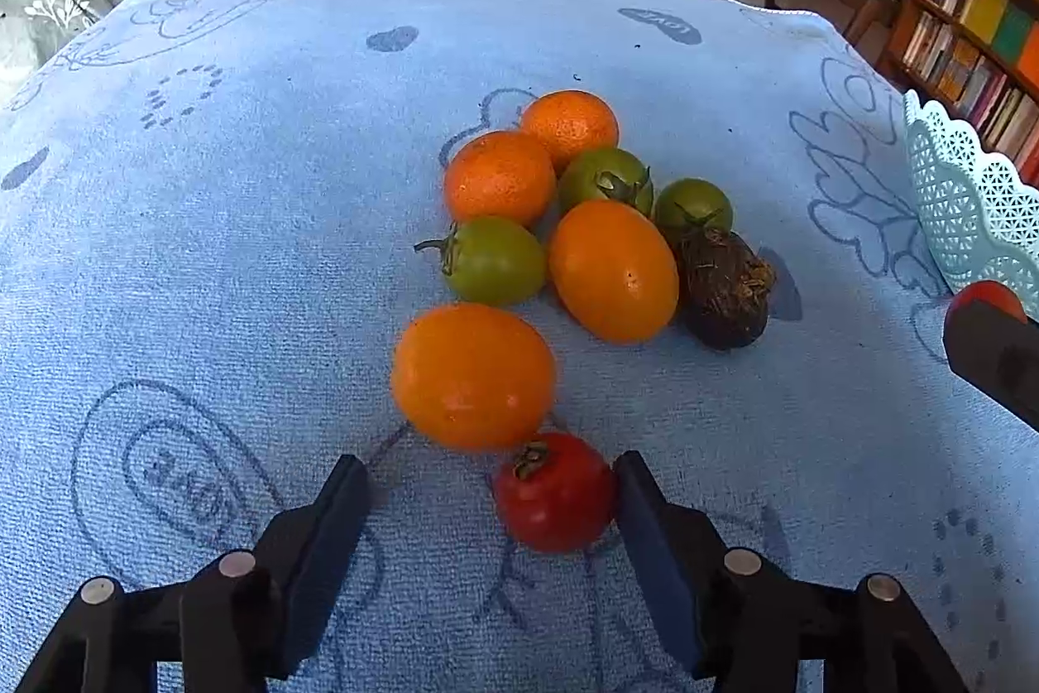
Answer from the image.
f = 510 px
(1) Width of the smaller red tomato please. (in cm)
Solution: 2.8 cm.
